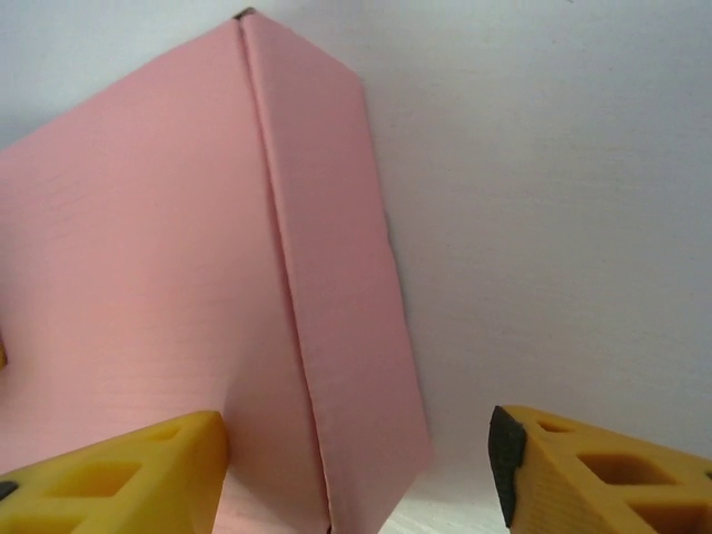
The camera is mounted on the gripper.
Prompt: left/right + up/down from the gripper's centerline to the paper box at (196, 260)
[A] right by 3.5 centimetres, up by 3.4 centimetres [B] left by 3.5 centimetres, up by 3.4 centimetres [C] left by 3.5 centimetres, down by 3.4 centimetres [D] right by 3.5 centimetres, down by 3.4 centimetres
Response: [B] left by 3.5 centimetres, up by 3.4 centimetres

Prompt: How much does the wrist need to advance for the fingertips to be even with the paper box?
Response: 1.4 centimetres

